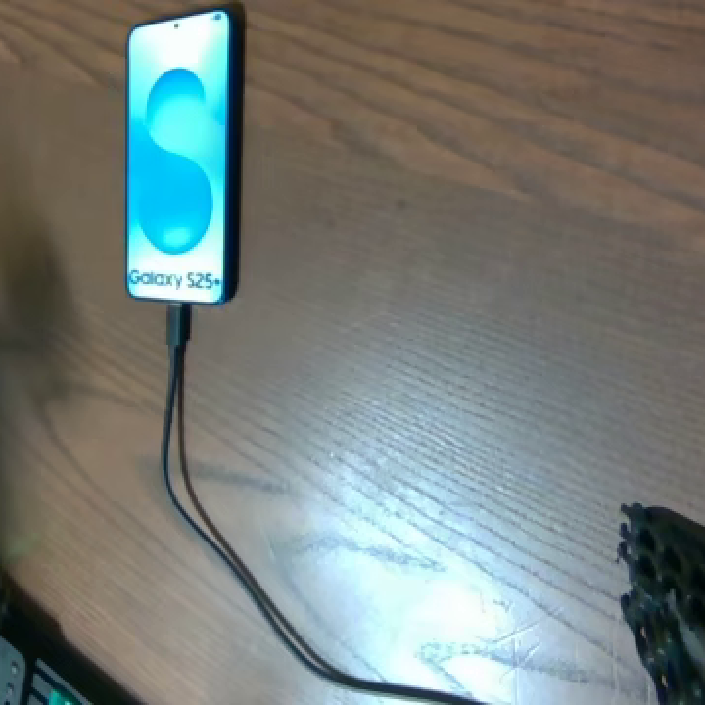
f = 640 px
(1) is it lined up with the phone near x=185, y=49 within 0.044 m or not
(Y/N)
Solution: N.
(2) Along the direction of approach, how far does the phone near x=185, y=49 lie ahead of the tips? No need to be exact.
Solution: 31 cm.
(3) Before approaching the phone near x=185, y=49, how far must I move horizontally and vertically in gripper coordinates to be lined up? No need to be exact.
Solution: Left by 6 cm / up by 8 cm.
